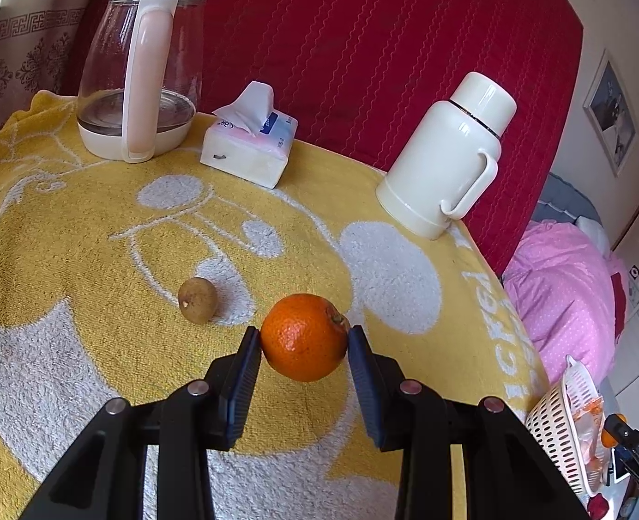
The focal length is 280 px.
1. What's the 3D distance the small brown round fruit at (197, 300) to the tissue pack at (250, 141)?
7.2 inches
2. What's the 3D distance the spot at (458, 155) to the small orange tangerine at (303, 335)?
12.3 inches
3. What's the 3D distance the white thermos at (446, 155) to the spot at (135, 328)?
14.4 inches
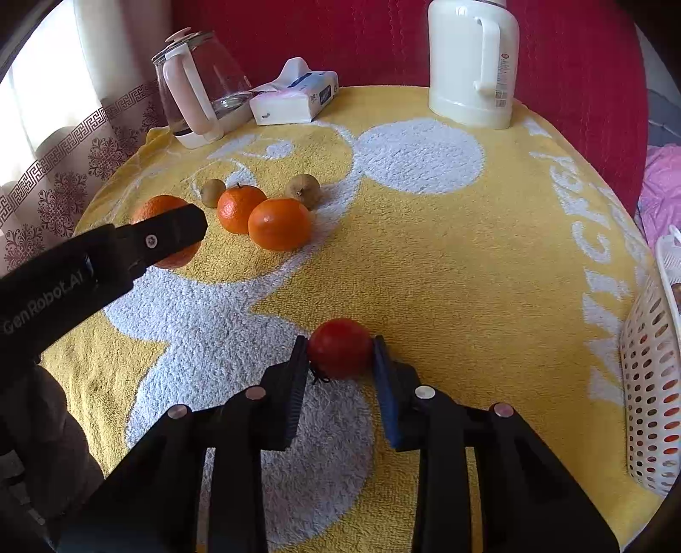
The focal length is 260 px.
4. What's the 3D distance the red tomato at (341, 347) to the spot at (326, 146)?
8.4 inches
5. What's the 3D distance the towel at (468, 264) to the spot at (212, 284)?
6.7 inches
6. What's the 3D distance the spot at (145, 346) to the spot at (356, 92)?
17.2 inches
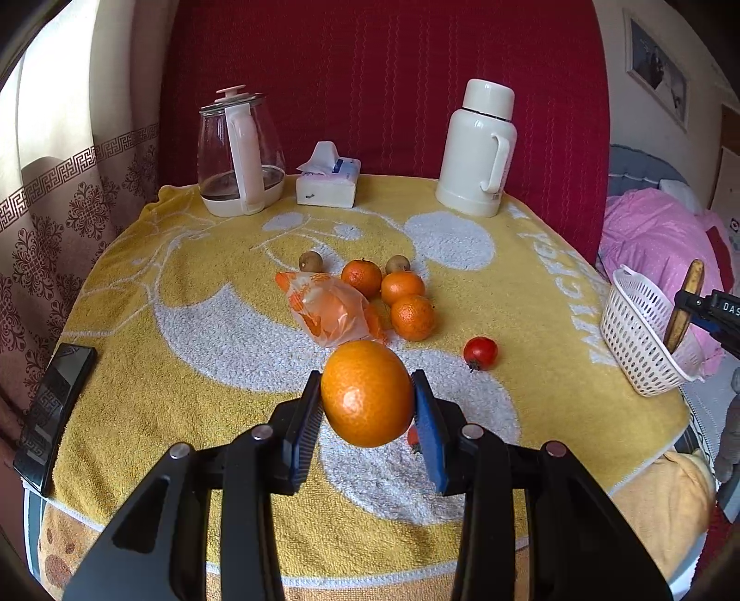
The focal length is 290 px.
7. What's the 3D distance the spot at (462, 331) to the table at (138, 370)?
11.8 inches
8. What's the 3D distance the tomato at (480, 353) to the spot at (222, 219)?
15.8 inches
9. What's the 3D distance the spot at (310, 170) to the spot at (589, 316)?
17.6 inches
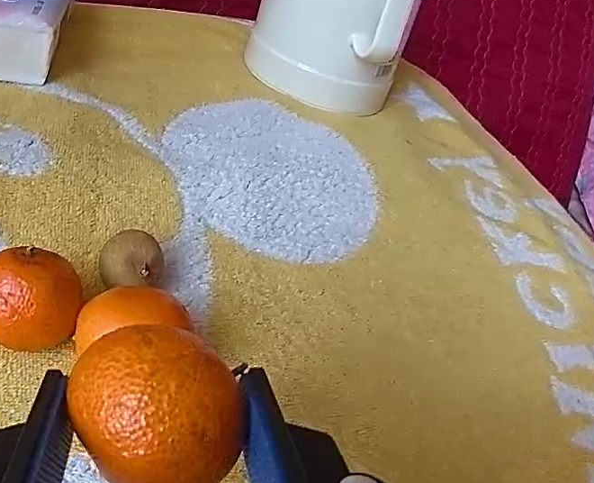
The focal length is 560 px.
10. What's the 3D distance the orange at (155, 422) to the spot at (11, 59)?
11.7 inches
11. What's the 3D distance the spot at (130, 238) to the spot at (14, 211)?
2.5 inches
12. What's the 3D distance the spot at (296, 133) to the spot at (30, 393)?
9.7 inches
